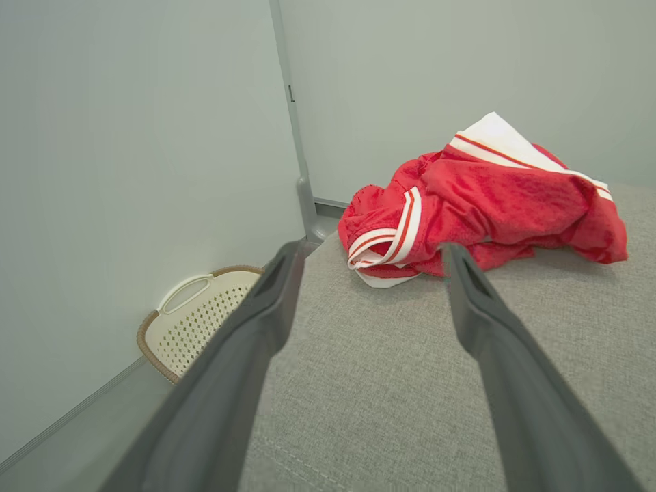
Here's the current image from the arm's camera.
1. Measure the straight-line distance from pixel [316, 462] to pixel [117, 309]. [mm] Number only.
492
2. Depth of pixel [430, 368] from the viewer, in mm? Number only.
228
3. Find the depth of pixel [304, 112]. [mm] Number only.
961
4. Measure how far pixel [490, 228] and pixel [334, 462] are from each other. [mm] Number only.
201
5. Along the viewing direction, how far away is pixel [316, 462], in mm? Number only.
205
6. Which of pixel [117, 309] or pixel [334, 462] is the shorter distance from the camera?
pixel [334, 462]
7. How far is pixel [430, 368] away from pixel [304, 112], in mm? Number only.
882
